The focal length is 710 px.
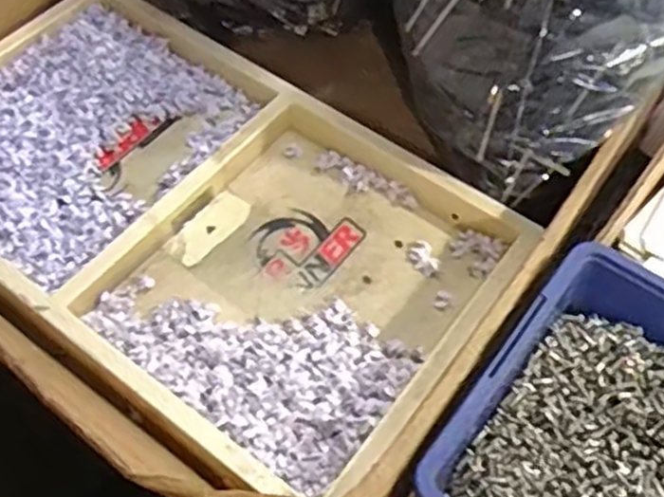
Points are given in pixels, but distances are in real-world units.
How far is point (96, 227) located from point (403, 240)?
0.540ft

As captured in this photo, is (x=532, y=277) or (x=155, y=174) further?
(x=155, y=174)

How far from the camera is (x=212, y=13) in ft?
1.507

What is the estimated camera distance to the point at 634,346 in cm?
31.4

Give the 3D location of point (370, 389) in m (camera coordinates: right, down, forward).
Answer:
(0.017, 0.065, 0.325)

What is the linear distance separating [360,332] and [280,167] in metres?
0.116

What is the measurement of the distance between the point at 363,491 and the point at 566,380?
0.345 ft

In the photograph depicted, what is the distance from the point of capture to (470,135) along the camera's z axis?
374 mm

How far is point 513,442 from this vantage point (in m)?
0.292

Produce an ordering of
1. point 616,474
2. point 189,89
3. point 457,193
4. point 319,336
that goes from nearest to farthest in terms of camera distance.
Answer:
1. point 616,474
2. point 319,336
3. point 457,193
4. point 189,89

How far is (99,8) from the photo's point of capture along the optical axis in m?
0.449

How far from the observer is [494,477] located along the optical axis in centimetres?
28.1

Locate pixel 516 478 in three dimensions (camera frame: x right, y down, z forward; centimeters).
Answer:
(7.4, 9.2, 28.6)

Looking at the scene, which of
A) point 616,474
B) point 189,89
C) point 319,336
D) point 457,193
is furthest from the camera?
point 189,89

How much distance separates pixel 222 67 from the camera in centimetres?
43.8

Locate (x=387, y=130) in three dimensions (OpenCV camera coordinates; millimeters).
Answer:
(35, -75, 458)

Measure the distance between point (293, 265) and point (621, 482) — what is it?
181 mm

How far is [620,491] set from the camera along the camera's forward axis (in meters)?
0.290

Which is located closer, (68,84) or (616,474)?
(616,474)

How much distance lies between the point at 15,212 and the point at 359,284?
0.185 meters

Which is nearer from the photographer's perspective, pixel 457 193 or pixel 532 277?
pixel 532 277

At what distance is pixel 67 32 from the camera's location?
0.439 m

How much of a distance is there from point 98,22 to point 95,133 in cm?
8.7
